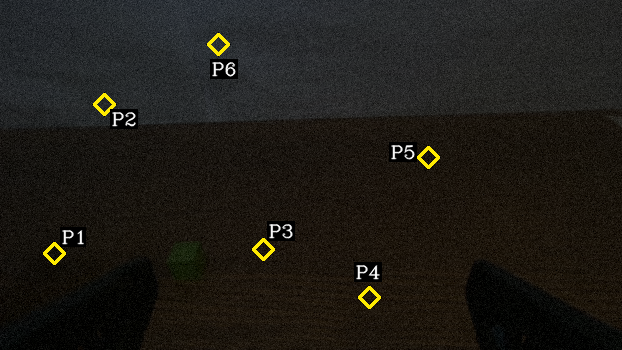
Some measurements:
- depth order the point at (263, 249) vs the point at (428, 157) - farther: The point at (428, 157)
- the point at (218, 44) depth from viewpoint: 56.7 centimeters
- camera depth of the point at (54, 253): 35.6 centimeters
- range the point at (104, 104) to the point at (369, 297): 64.1 centimeters
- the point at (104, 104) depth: 64.0 centimeters
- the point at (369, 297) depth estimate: 28.9 centimeters
